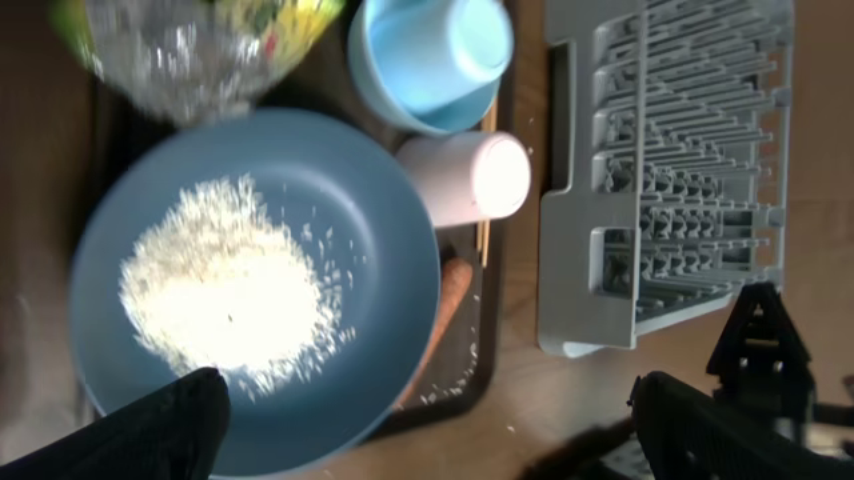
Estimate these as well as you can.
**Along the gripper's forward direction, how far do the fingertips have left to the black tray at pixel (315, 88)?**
I'd say 9.2 inches.

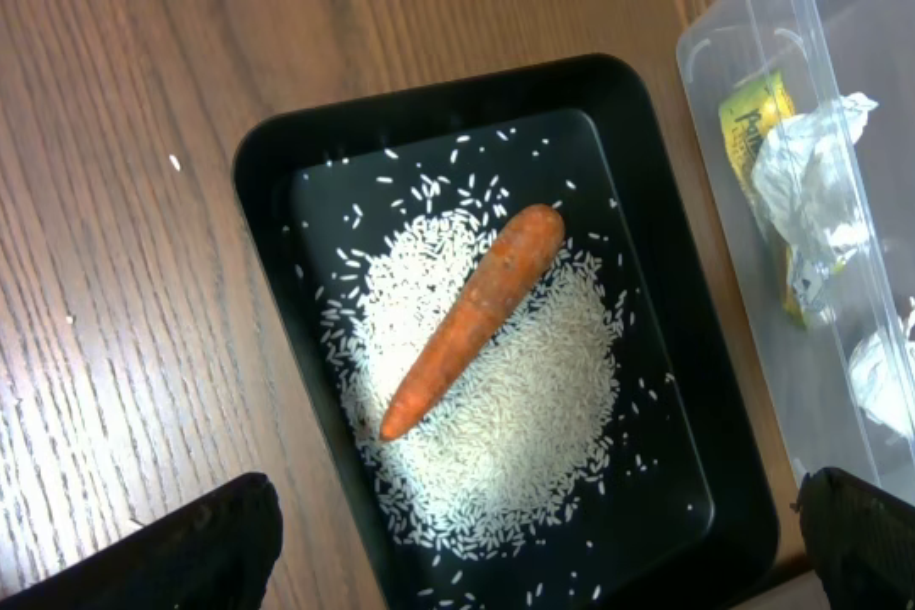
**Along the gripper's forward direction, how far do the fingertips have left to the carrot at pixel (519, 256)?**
I'd say 6.5 inches.

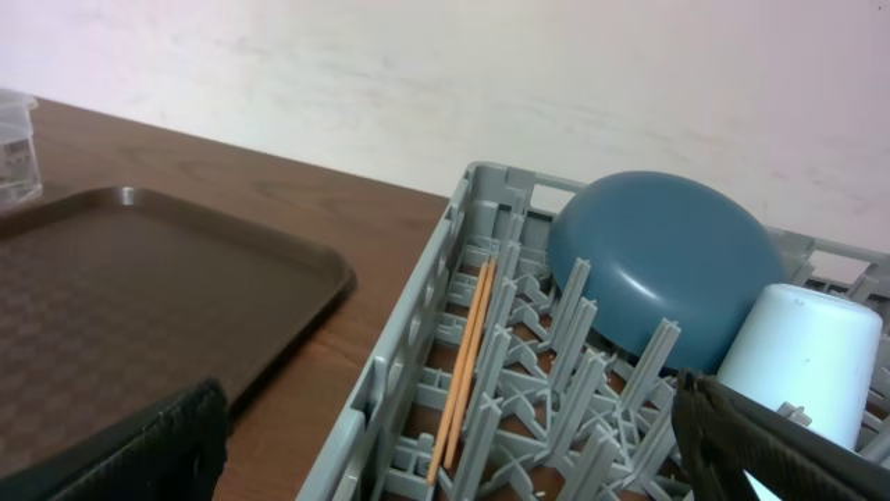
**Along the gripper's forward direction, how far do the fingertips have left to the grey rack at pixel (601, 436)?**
I'd say 3.2 inches.

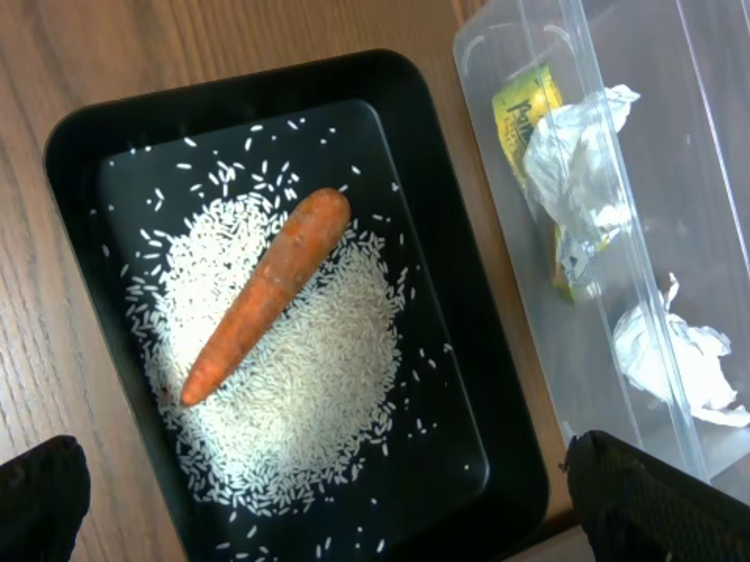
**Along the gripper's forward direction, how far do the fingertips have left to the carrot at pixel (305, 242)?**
I'd say 6.4 inches.

